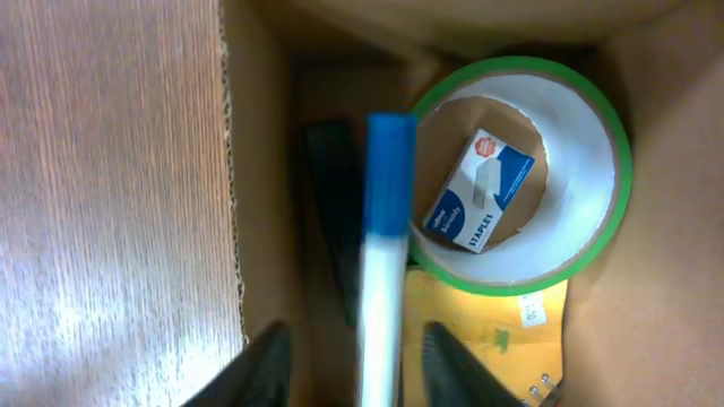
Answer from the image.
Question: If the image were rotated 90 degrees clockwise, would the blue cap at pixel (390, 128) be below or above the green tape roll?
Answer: above

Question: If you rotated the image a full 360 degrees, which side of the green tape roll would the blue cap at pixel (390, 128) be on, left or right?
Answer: left

